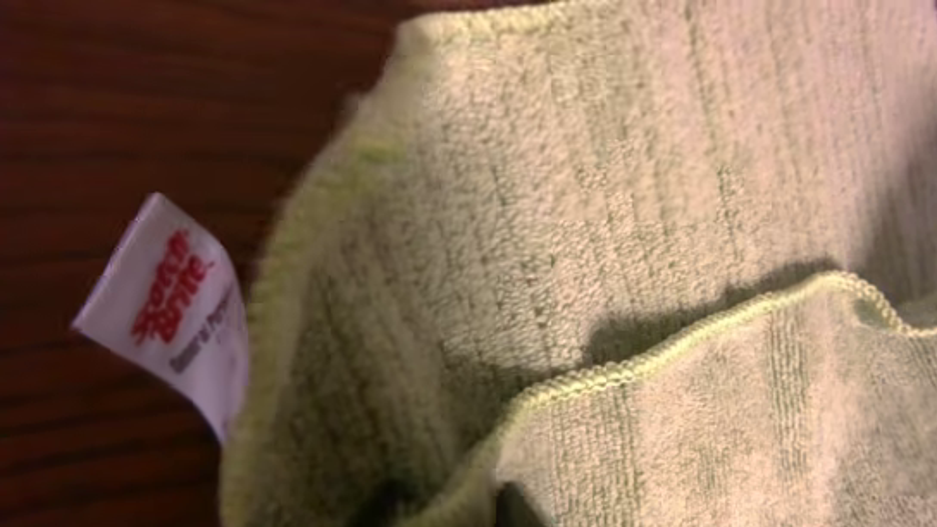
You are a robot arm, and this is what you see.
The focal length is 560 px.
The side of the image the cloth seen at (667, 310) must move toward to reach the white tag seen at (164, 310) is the left.
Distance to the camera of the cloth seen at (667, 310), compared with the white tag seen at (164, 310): farther.
